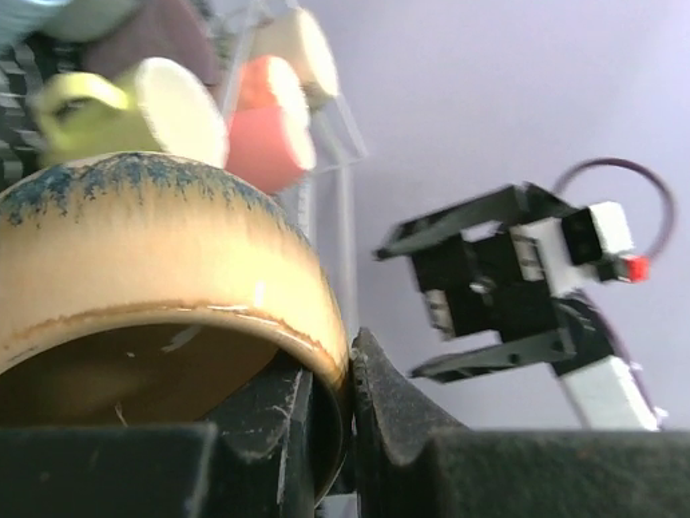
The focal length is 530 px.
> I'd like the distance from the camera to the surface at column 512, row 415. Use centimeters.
80.7
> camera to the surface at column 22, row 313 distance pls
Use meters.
0.084
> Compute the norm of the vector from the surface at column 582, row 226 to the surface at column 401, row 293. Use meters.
0.442
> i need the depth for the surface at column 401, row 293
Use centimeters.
80.2
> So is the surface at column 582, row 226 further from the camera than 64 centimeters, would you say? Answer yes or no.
no
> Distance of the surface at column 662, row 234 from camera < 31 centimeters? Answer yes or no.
no
